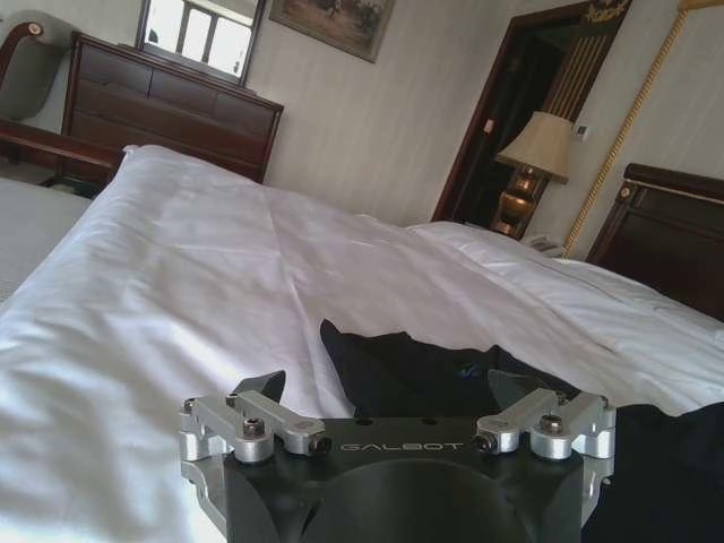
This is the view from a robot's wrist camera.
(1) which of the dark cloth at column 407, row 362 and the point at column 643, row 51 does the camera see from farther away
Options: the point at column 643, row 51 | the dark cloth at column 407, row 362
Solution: the point at column 643, row 51
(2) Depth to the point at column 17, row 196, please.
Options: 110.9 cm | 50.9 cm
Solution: 110.9 cm
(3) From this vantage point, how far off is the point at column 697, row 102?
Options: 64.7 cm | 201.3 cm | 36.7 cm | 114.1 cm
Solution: 201.3 cm
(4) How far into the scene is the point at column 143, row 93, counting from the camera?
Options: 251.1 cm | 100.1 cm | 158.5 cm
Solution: 251.1 cm
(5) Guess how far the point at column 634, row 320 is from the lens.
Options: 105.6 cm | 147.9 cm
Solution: 105.6 cm
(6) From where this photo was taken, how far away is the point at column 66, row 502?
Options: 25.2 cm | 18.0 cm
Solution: 25.2 cm
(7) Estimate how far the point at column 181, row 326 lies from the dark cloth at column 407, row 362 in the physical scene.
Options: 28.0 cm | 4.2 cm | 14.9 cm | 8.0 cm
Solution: 28.0 cm
